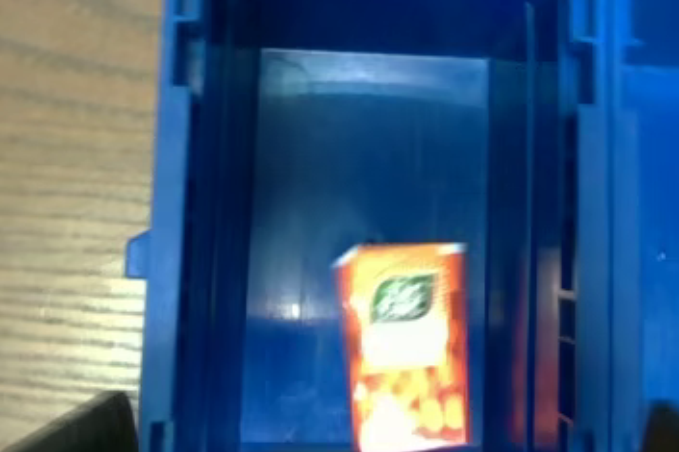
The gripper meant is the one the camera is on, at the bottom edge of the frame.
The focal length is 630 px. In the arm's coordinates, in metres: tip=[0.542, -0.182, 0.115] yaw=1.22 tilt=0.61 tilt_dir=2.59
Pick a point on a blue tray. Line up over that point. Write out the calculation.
Blue tray: at (591, 147)
Where the gripper would land: (354, 370)
Offset right in the picture: about 0.047 m
Offset up in the picture: about 0.055 m
Picture right, in the arm's axes = (cos(yaw), sin(yaw)) = (cos(1.22), sin(1.22)) = (0.344, 0.939)
Picture up, in the arm's axes = (-sin(yaw), cos(yaw)) = (-0.939, 0.344)
Move = offset right * picture right + offset up * picture up = 0.047 * (0.344, 0.939) + 0.055 * (-0.939, 0.344) = (-0.035, 0.063) m
New position = tip + move = (0.542, -0.182) + (-0.035, 0.063) = (0.507, -0.119) m
Length of the move = sqrt((-0.035)^2 + 0.063^2) = 0.072 m
Lined up before the move (within 0.02 m)? 0.072 >= 0.02, so no
